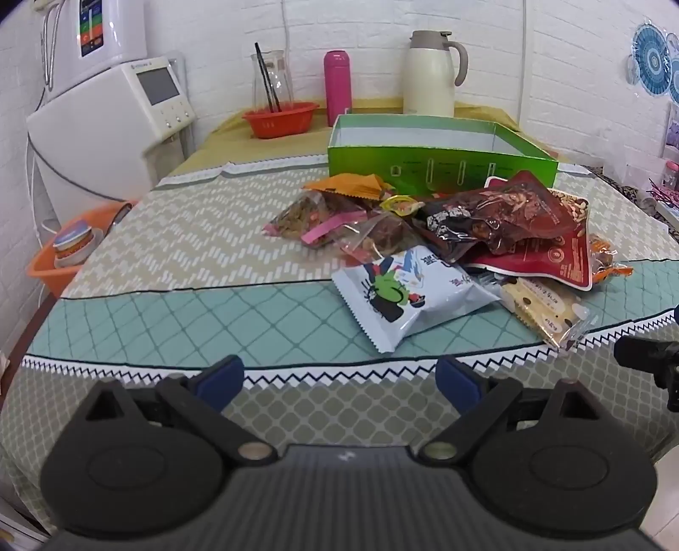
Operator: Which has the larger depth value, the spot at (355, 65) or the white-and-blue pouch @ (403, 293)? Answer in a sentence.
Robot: The spot at (355, 65) lies farther out.
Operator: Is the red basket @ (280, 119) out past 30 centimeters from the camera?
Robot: yep
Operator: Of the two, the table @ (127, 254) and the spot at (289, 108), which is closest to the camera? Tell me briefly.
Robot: The table @ (127, 254).
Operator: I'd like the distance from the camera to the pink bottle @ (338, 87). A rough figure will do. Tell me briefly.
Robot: Looks like 64 centimeters.
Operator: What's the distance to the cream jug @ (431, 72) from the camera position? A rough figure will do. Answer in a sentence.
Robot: The camera is 60 centimeters from the cream jug @ (431, 72).
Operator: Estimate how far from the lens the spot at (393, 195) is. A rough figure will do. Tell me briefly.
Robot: About 33 centimeters from the camera.
